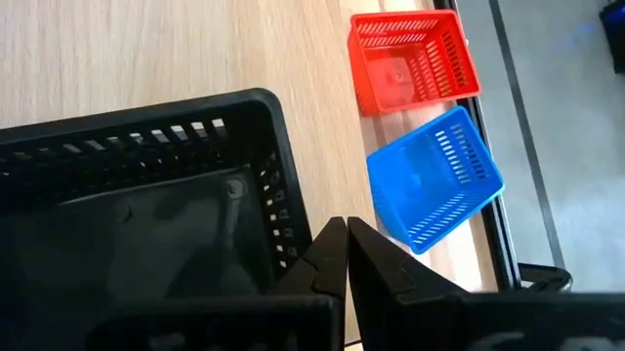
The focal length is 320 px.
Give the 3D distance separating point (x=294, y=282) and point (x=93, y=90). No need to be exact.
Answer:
169 millimeters
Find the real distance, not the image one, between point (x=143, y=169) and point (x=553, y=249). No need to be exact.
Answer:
2095 millimeters
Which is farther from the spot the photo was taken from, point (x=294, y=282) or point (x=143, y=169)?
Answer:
Point (x=143, y=169)
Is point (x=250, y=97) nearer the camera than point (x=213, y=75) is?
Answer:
Yes
